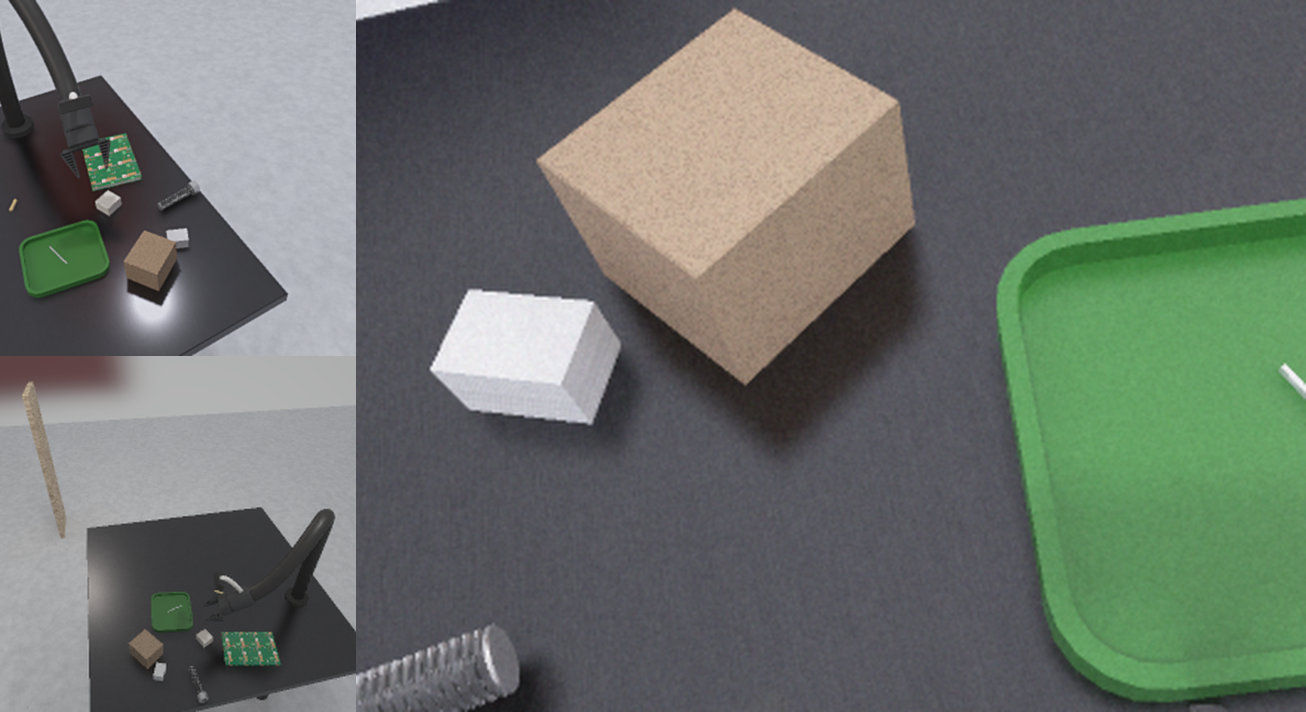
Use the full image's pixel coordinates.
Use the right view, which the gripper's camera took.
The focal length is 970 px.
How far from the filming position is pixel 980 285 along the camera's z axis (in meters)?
0.33

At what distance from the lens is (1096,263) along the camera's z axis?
32.2cm

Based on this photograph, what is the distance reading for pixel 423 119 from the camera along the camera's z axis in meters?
0.42

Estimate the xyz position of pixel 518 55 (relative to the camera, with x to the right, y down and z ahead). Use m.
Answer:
(-0.132, -0.128, 0.430)

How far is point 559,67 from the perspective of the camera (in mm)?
421

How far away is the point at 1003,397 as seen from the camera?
304 mm

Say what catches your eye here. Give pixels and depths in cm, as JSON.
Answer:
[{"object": "box", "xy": [738, 189], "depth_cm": 28.7}, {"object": "tray", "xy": [1273, 508], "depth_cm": 26.7}]

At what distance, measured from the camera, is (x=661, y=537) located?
29.7cm

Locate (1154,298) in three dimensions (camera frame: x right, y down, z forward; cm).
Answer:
(10.6, -1.9, 31.1)

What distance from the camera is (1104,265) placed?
321mm

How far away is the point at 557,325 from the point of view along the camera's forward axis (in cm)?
31.5
